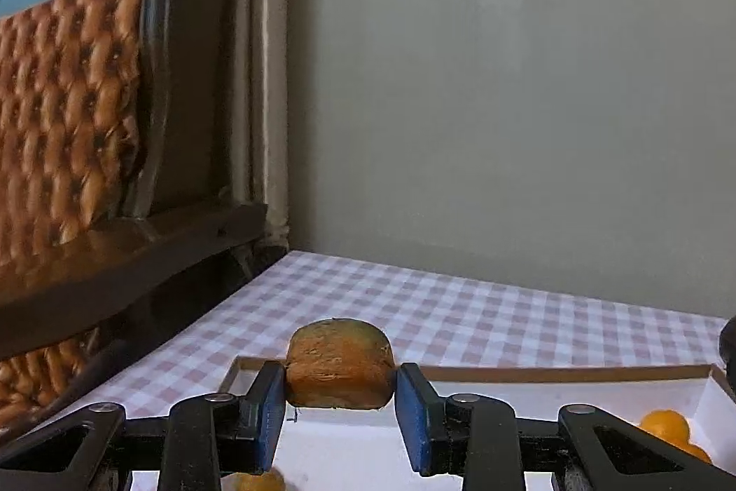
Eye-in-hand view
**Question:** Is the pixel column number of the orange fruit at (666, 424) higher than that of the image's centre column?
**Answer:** yes

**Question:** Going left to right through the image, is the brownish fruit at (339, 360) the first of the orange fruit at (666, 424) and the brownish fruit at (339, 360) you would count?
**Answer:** yes

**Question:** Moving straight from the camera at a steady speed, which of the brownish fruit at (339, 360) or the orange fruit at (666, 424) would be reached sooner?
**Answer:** the brownish fruit

